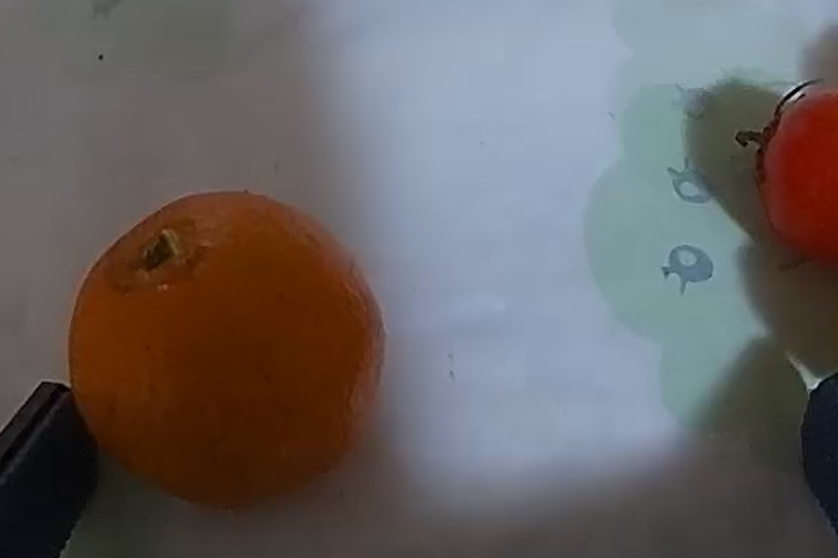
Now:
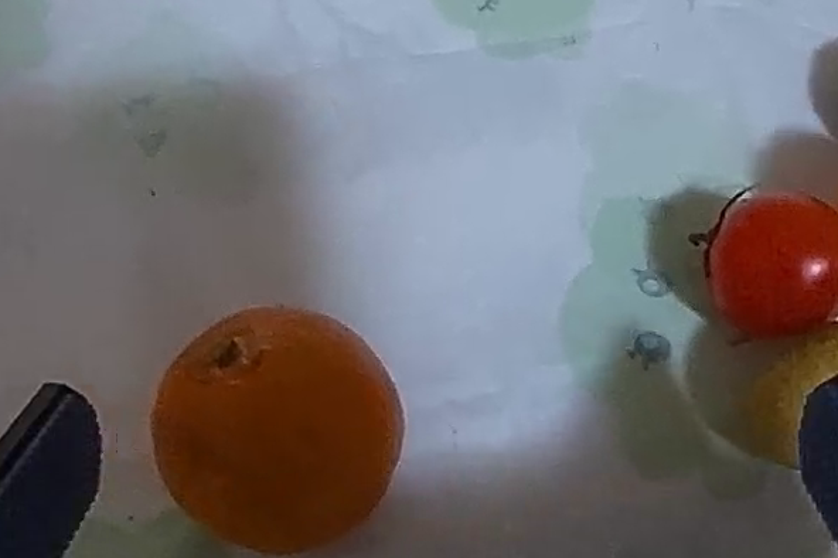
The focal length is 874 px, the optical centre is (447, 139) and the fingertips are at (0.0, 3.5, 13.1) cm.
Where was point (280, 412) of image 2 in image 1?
[222, 330]
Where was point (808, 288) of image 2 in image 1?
out of view
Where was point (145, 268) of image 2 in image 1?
[87, 142]
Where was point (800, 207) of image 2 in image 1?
out of view
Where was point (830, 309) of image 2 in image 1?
out of view
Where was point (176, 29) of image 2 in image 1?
out of view
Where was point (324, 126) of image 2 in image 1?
out of view
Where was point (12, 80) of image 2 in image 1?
out of view
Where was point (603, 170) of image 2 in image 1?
[637, 56]
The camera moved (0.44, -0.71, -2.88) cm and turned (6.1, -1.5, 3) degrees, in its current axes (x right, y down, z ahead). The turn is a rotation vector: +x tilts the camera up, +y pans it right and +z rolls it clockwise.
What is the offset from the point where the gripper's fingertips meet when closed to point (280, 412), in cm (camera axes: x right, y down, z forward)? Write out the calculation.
In image 1: (222, 330)
Lens distortion: too large to triangulate
Depth by eye ≈ 11.7 cm
Right of the camera ≈ -2.3 cm
Down from the camera ≈ 3.8 cm
From the fingertips = (right, down, depth) − fingertips = (-2.3, 3.8, 11.7) − (0.0, 3.5, 13.1) = (-2.3, 0.3, -1.4) cm
Between the fingers? maybe
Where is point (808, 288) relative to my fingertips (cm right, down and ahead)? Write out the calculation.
In image 1: out of view, so can't triangulate
Depth by eye ≈ 13.7 cm
Right of the camera ≈ 6.1 cm
Down from the camera ≈ 2.5 cm
From the fingertips = (right, down, depth) − fingertips = (6.1, 2.5, 13.7) − (0.0, 3.5, 13.1) = (6.1, -1.0, 0.6) cm
Between the fingers? no
